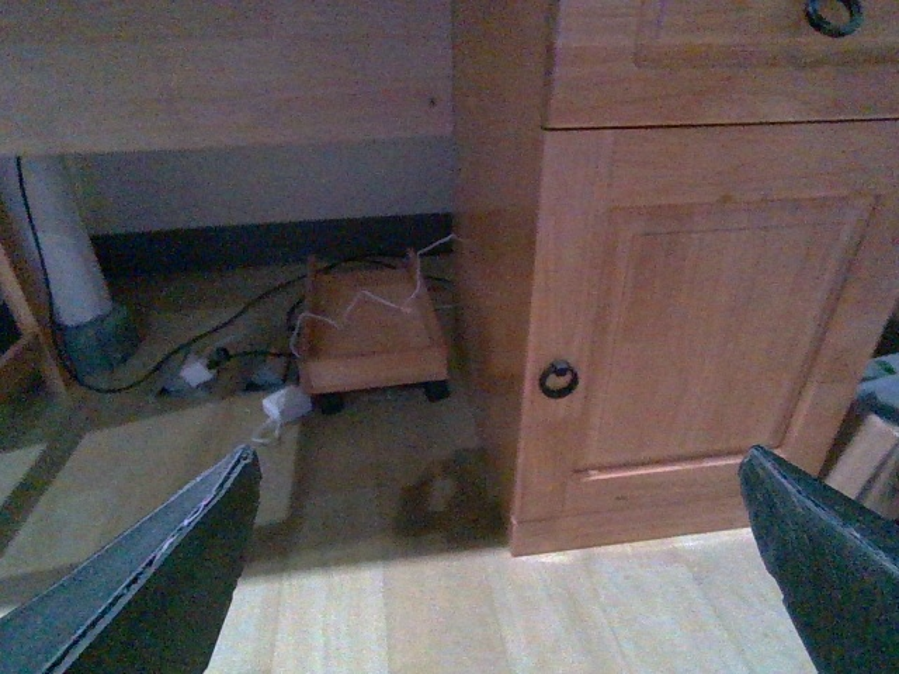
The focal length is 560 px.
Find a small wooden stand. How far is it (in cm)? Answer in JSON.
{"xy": [395, 358], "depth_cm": 93.3}
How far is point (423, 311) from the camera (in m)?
1.093
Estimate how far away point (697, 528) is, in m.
0.704
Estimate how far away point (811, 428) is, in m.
0.626
